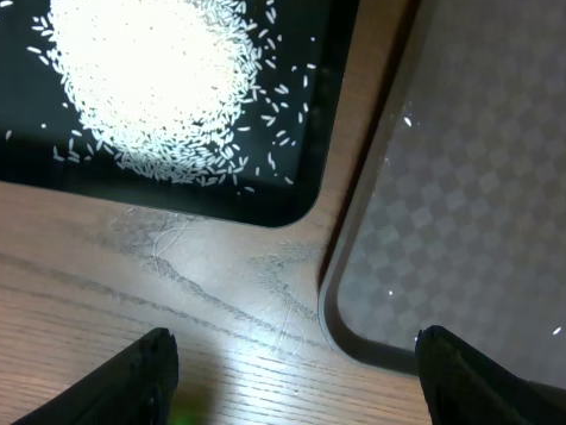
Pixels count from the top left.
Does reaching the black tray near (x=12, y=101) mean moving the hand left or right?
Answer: left
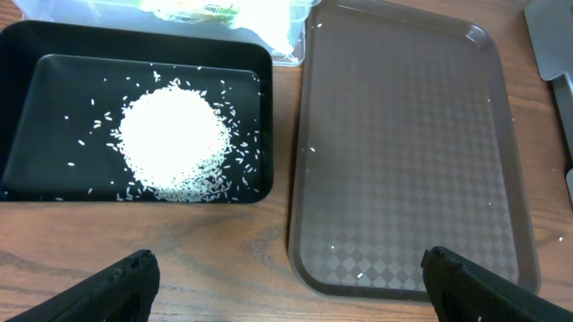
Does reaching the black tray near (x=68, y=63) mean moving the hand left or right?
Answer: left
